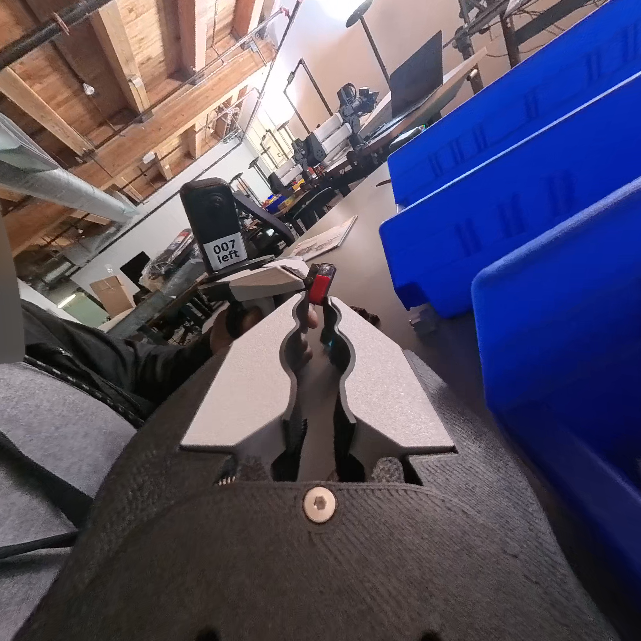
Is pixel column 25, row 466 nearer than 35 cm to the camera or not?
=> Yes.
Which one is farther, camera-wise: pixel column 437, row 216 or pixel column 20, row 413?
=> Pixel column 20, row 413.
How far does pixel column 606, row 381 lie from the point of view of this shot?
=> ~9.6 cm.
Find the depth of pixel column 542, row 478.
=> ~8.7 cm.
